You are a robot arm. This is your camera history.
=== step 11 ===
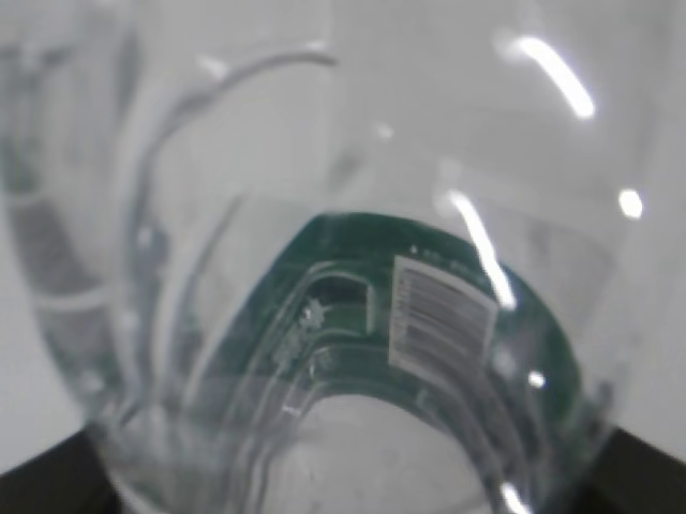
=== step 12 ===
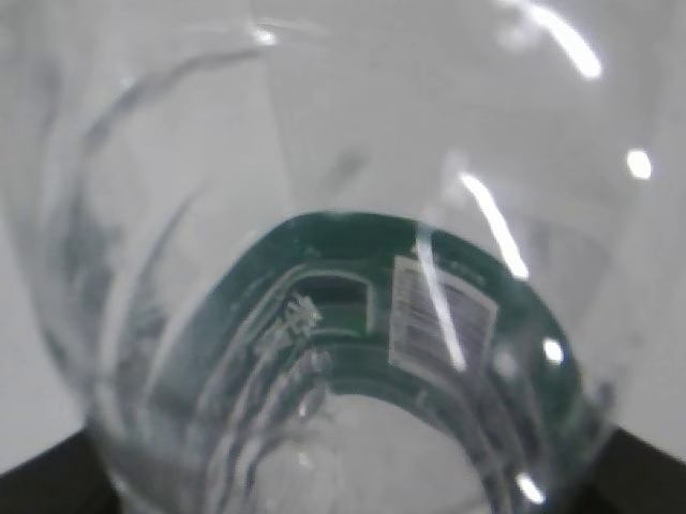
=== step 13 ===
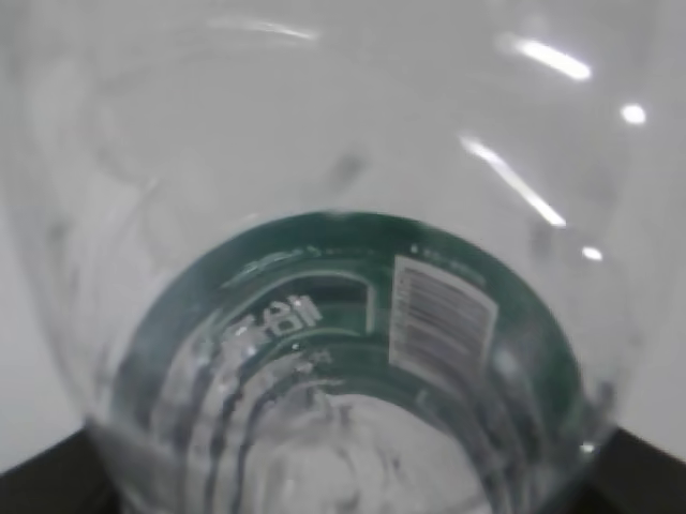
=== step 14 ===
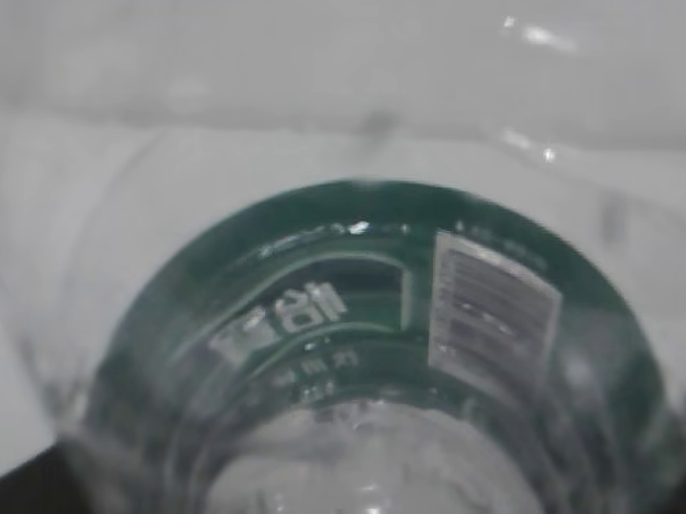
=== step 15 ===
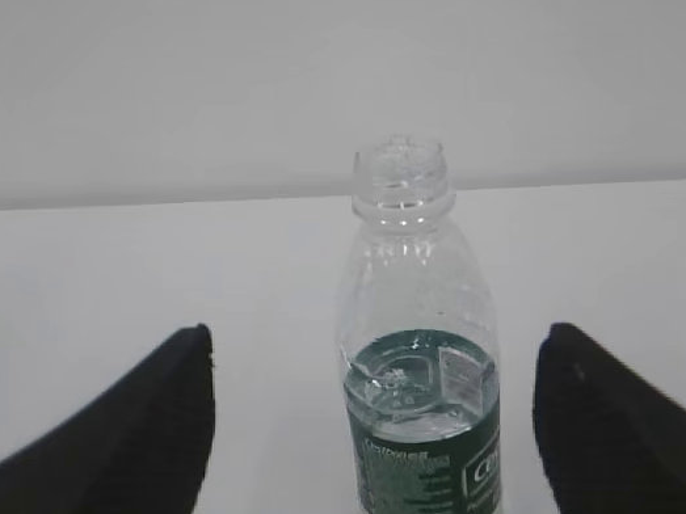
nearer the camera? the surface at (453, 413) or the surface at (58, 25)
the surface at (453, 413)

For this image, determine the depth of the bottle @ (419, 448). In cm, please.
roughly 21.3 centimeters

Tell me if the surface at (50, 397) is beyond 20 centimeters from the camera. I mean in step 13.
yes

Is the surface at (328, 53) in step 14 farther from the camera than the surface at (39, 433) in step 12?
yes

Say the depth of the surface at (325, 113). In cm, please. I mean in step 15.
roughly 55.1 centimeters

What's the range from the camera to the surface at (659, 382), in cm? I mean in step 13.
roughly 38.5 centimeters

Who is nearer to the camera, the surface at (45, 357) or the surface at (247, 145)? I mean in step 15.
the surface at (45, 357)

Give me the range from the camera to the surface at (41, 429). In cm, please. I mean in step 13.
roughly 31.5 centimeters

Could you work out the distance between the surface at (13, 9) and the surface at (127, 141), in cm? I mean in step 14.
roughly 10.0 centimeters

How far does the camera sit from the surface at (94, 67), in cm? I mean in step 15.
roughly 55.0 centimeters

